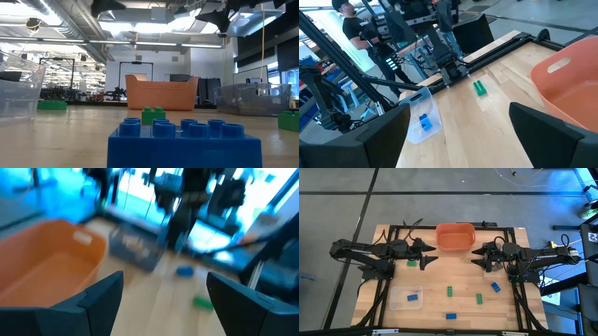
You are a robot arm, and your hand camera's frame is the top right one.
### How far is point <346, 100> beyond point <596, 120> as seen from the camera? (in inches) Round it. Say it as you would aloud.
seventy-seven inches

### In this picture, how far from the camera is point <550, 121>? (in inches) Round it. Say it as you would aloud.
three inches

### Please determine whether point <413, 104> is closer to the camera than point <503, 139>. Answer yes or no.
no

### When you look at this picture and think about how far things are from the camera, which would you say is nearer, point <578, 20> or point <433, 34>?
point <433, 34>

